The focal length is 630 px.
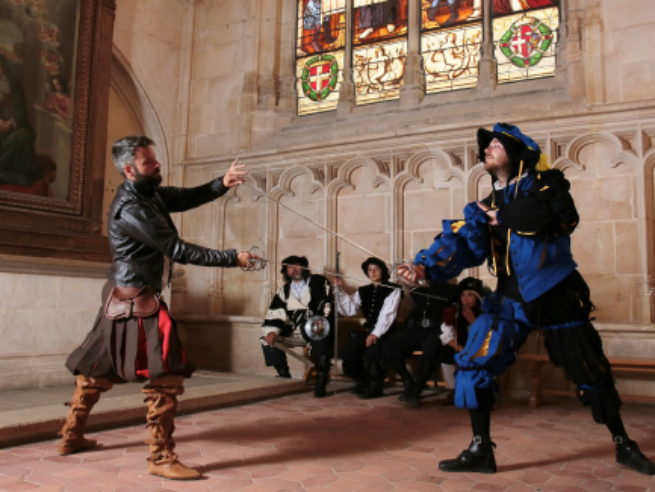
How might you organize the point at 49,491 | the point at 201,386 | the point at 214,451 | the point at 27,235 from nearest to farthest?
the point at 49,491 → the point at 214,451 → the point at 201,386 → the point at 27,235

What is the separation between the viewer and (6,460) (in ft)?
10.1

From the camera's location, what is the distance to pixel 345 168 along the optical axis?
7.20 metres

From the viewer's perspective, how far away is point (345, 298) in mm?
6271

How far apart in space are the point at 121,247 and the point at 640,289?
15.4 feet

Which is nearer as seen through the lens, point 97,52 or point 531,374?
point 531,374

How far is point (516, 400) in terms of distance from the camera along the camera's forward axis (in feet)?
18.0

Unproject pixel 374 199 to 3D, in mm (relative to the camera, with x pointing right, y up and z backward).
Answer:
(536, 533, -7088)

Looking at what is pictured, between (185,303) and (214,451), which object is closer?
(214,451)

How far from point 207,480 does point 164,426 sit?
308 mm

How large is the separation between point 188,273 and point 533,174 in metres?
5.98

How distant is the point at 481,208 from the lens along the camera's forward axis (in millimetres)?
3057

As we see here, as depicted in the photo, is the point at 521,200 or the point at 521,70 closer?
the point at 521,200

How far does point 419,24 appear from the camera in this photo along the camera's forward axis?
743 centimetres

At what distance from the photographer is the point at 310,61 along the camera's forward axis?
27.2 ft

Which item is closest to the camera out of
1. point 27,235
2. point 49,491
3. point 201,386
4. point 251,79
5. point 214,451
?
point 49,491

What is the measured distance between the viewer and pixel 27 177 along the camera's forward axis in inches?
260

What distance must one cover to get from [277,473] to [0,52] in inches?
217

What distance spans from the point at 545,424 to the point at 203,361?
460 cm

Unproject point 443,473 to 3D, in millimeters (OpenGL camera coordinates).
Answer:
(540, -1050, -2875)

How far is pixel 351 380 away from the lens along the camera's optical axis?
6737 mm

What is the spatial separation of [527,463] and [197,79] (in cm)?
710

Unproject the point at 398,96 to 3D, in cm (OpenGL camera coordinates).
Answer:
(86, 181, -752)
